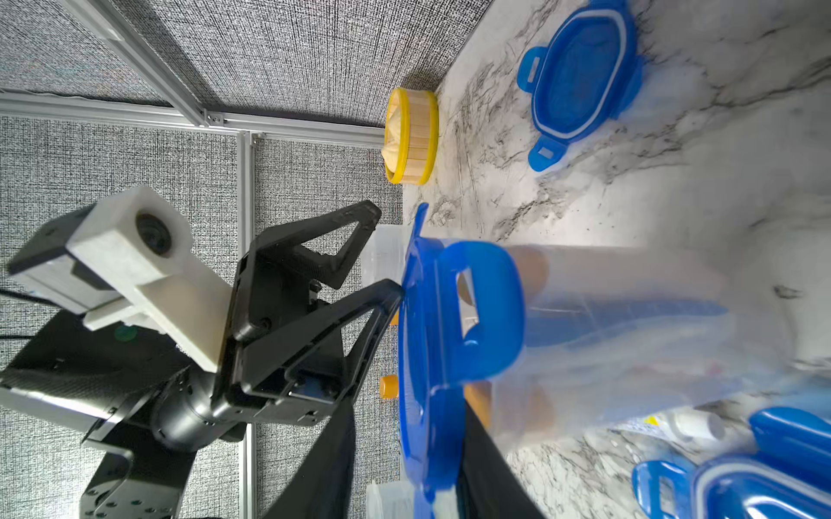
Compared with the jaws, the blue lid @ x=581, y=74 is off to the right.
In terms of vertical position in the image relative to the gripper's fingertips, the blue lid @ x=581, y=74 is further up.
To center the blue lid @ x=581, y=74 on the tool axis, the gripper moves 127 mm right and 101 mm up.
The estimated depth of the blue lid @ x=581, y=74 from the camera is 212 mm.
